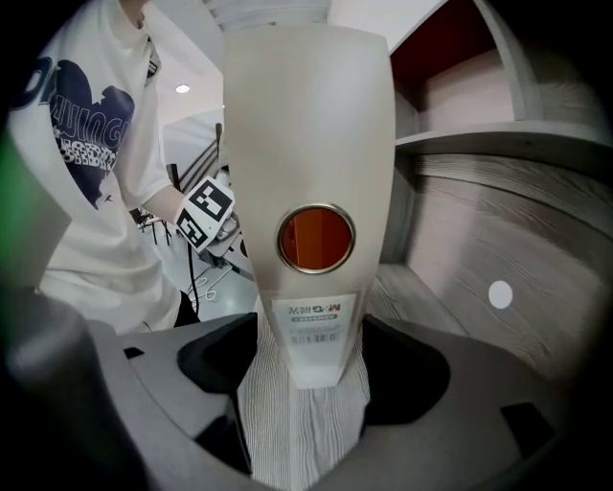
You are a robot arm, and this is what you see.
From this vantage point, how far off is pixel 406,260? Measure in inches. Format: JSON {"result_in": 16.7}
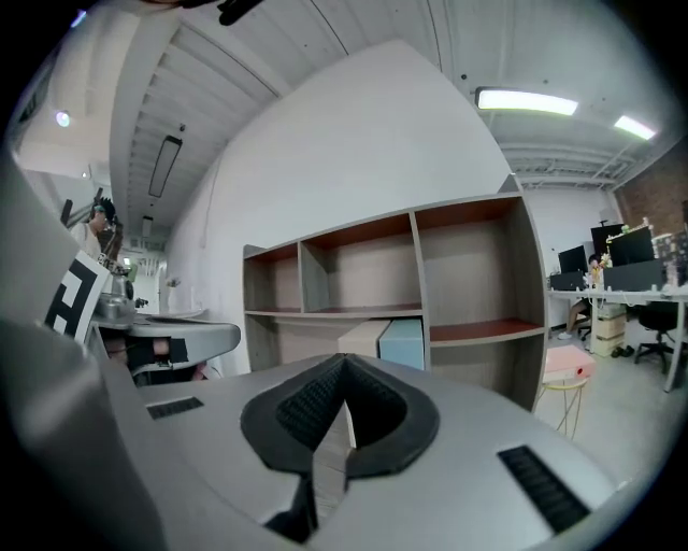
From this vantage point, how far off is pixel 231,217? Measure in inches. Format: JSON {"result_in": 38.2}
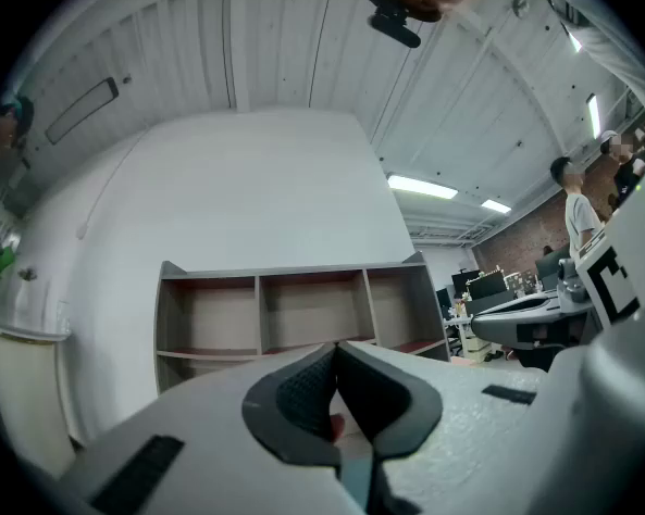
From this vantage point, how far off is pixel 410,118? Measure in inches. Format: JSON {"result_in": 57.6}
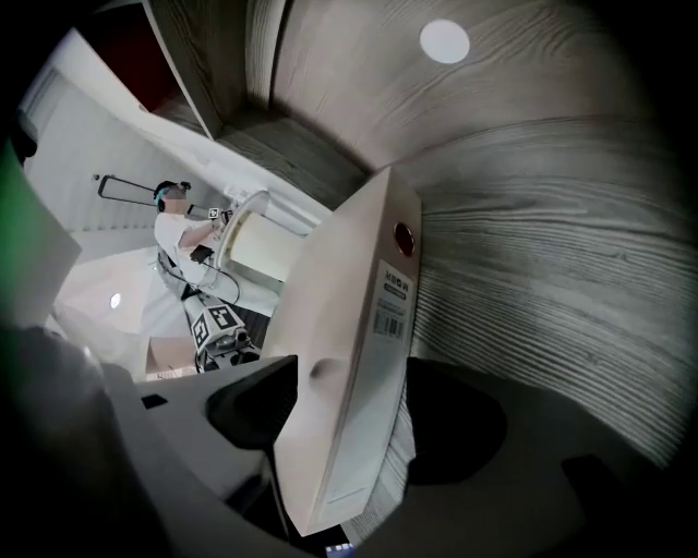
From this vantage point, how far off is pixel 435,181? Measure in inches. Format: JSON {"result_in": 6.8}
